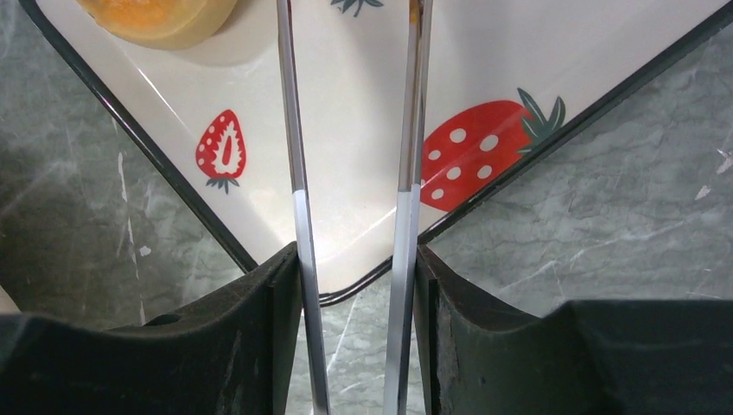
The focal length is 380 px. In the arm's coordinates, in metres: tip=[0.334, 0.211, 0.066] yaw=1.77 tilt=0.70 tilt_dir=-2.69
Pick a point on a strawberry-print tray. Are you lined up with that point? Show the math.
Strawberry-print tray: pixel (538, 60)
Spot straight below the gripper: (383, 221)
Error right in the picture: about 0.071 m
Error up in the picture: about 0.080 m
Picture right, in the arm's axes = (cos(yaw), sin(yaw)) = (cos(1.77), sin(1.77)) = (-0.198, 0.980)
Picture up, in the arm's axes = (-sin(yaw), cos(yaw)) = (-0.980, -0.198)
Move = error right * picture right + error up * picture up = 0.071 * (-0.198, 0.980) + 0.080 * (-0.980, -0.198) = (-0.092, 0.054) m
Goal = tip + move = (0.334, 0.211) + (-0.092, 0.054) = (0.242, 0.265) m
Distance to move = sqrt((-0.092)^2 + 0.054^2) = 0.107 m
Lined up (within 0.02 m)? 0.107 >= 0.02, so no
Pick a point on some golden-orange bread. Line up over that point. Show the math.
Golden-orange bread: pixel (168, 25)
Spot straight below the gripper: (383, 221)
Error right in the picture: about -0.096 m
Error up in the picture: about 0.096 m
Picture right, in the arm's axes = (cos(yaw), sin(yaw)) = (cos(1.77), sin(1.77)) = (-0.198, 0.980)
Picture up, in the arm's axes = (-sin(yaw), cos(yaw)) = (-0.980, -0.198)
Move = error right * picture right + error up * picture up = -0.096 * (-0.198, 0.980) + 0.096 * (-0.980, -0.198) = (-0.075, -0.113) m
Goal = tip + move = (0.334, 0.211) + (-0.075, -0.113) = (0.259, 0.098) m
Distance to move = sqrt((-0.075)^2 + (-0.113)^2) = 0.136 m
Lined up already (within 0.02 m)? 0.136 >= 0.02, so no
